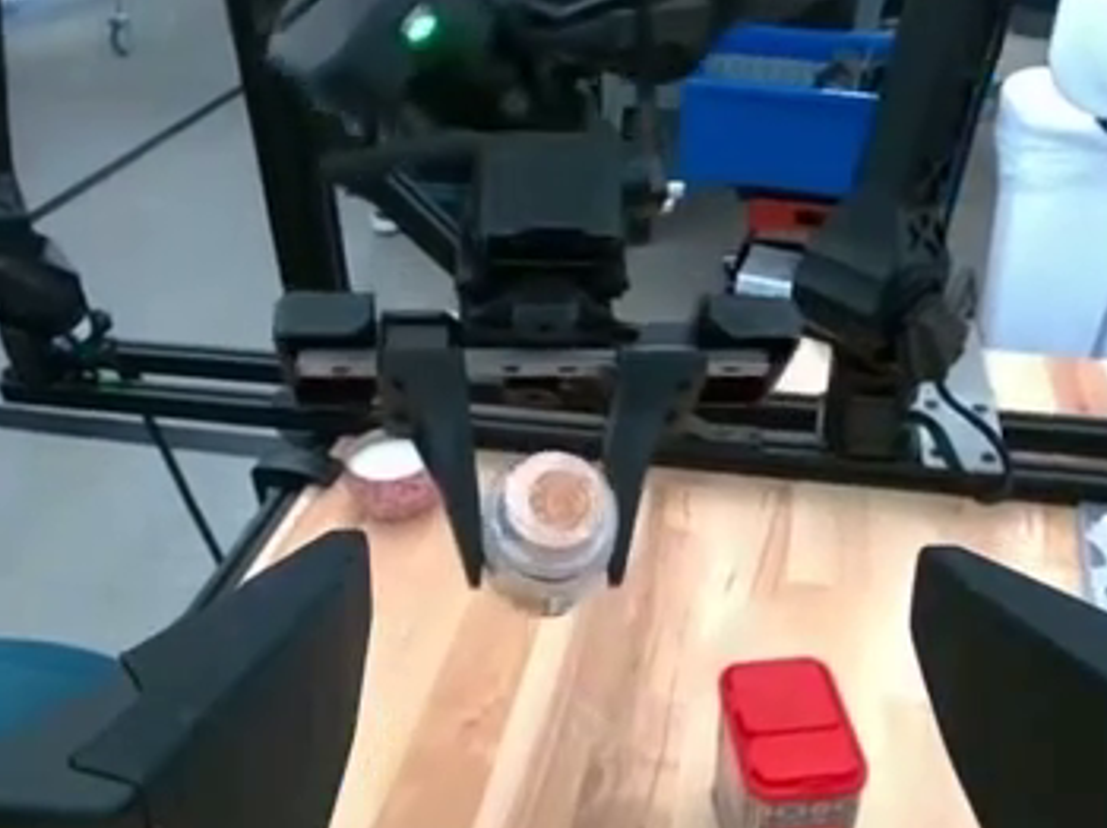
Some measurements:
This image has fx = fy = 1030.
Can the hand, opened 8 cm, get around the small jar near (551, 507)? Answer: yes
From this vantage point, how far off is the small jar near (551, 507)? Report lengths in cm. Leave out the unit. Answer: 30.3
